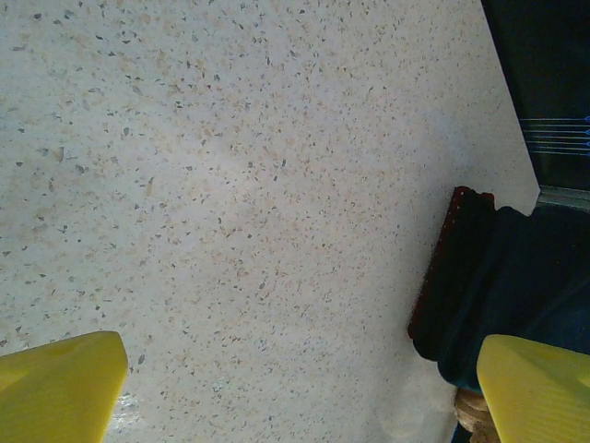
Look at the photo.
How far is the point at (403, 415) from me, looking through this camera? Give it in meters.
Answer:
0.480 m or so.
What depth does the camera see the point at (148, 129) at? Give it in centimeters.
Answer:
About 16.9 cm from the camera.
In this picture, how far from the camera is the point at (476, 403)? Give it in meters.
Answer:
0.591 m, roughly.
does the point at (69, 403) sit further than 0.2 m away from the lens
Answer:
no
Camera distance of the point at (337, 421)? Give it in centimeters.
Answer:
The depth is 35.9 cm.
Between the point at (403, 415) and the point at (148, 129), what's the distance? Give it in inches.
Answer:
About 19.1 in.
